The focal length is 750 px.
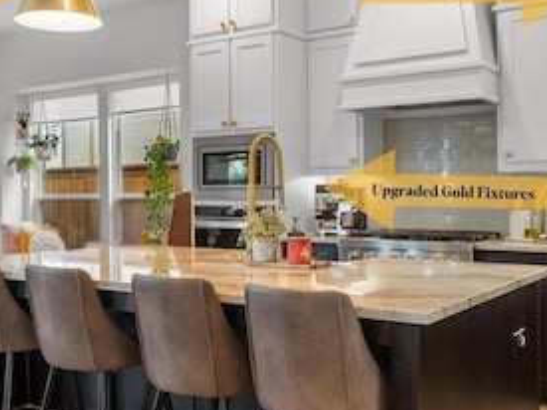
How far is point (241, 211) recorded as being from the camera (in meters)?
5.25

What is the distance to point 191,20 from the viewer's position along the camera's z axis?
5.50 m

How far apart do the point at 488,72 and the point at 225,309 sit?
260 cm

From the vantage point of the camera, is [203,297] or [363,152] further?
[363,152]

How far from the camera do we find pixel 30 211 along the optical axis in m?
7.92

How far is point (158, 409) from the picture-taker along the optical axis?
2581 millimetres

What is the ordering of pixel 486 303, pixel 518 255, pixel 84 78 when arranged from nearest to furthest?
pixel 486 303 → pixel 518 255 → pixel 84 78

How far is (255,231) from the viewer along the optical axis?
2.96 m

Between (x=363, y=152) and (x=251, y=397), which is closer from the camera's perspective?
(x=251, y=397)

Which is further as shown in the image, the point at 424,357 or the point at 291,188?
the point at 291,188

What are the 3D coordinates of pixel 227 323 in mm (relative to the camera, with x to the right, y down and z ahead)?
(-139, 359, 2275)

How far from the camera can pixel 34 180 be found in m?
7.93

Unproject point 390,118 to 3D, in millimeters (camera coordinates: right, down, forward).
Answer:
(807, -596, 5167)

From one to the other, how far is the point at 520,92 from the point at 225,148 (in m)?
2.02

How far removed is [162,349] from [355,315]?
0.69 metres

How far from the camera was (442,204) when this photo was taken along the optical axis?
500cm

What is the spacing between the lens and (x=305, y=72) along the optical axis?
5243 millimetres

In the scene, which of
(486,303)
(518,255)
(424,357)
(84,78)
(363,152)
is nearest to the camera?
(424,357)

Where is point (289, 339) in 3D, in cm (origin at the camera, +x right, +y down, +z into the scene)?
(4, 36, 199)

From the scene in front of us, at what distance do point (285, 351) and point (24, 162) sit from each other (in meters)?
6.35

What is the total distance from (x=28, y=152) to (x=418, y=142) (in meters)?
4.56

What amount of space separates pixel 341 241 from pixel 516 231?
1.08m

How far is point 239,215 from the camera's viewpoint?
207 inches
